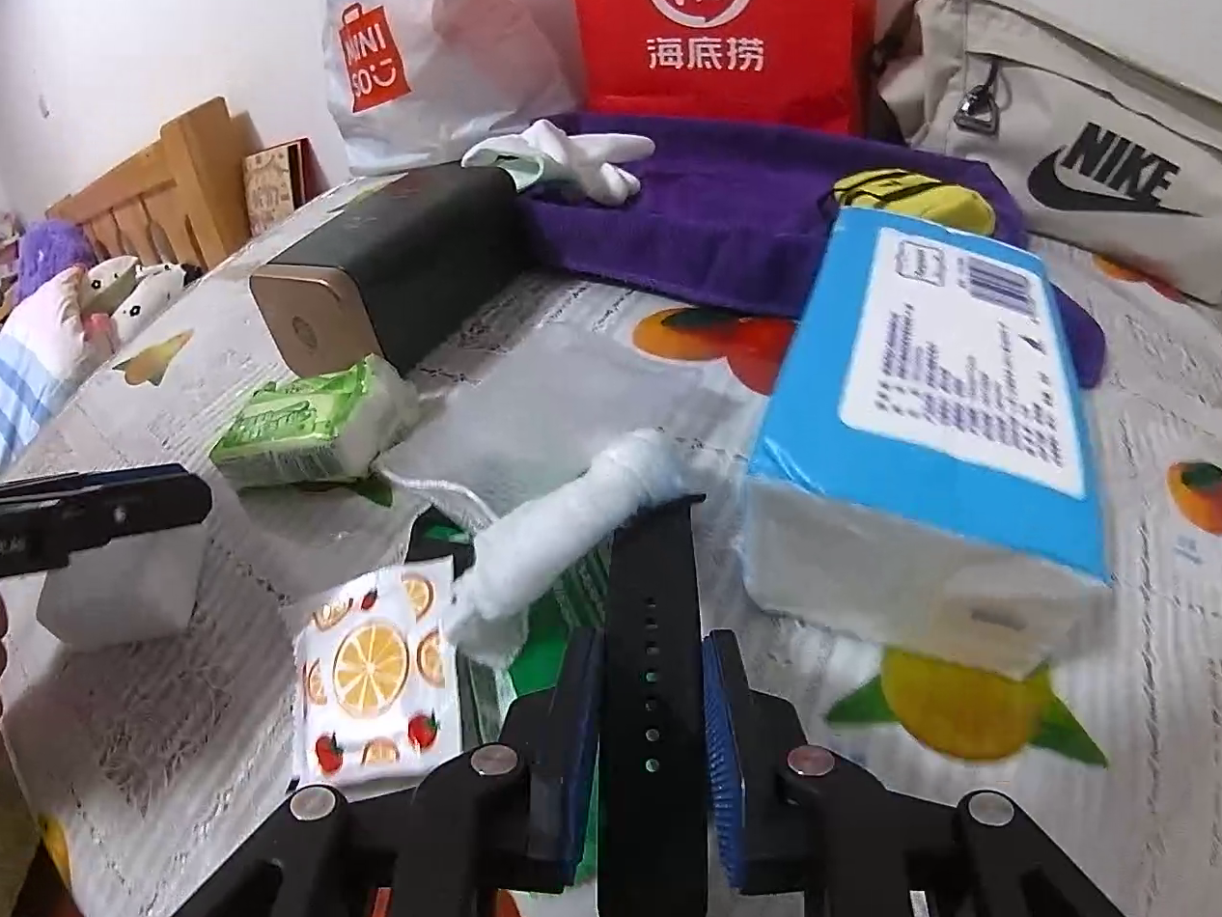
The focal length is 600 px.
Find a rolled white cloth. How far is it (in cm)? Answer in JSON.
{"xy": [563, 515], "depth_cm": 13.8}
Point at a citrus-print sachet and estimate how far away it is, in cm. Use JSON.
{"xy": [374, 670], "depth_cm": 14.4}
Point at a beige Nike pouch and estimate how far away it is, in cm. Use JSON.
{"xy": [1094, 149], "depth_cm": 26.7}
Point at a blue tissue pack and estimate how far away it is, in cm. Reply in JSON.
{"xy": [930, 419], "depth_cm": 12.8}
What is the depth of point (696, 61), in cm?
36.6
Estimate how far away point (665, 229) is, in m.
0.251
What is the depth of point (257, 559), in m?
0.184
